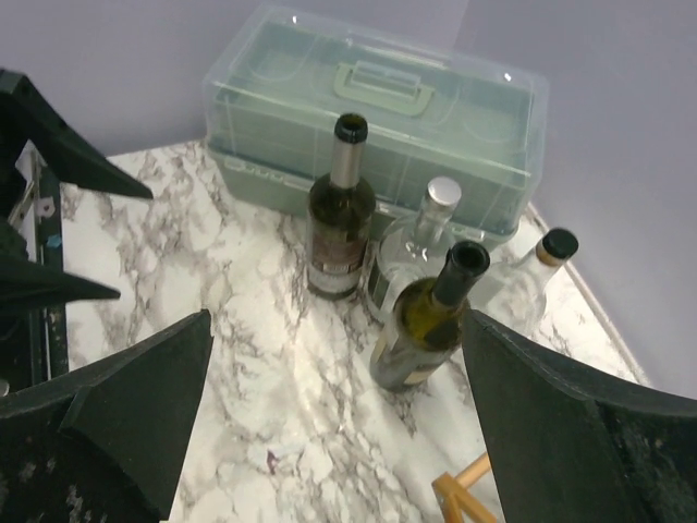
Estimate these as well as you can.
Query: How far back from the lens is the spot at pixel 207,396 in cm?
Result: 52.1
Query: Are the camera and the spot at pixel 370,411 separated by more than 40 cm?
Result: Yep.
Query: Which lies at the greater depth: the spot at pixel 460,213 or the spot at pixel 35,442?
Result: spot at pixel 460,213
